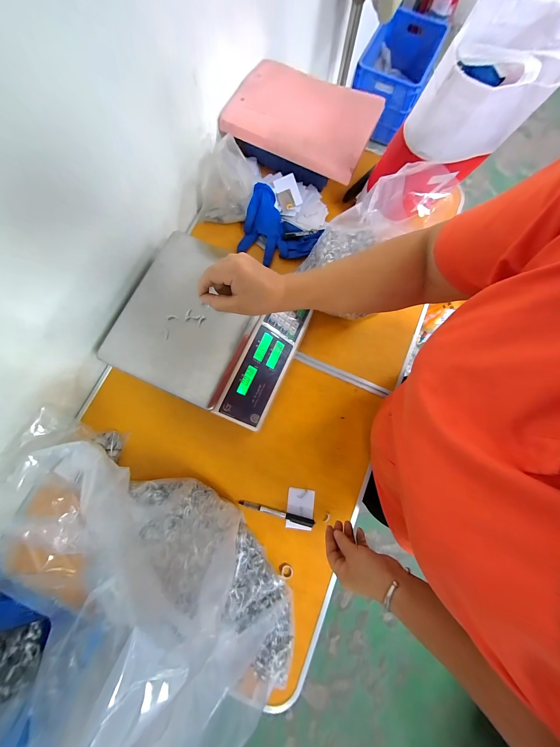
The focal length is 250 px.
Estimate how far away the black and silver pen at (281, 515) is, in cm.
49.1
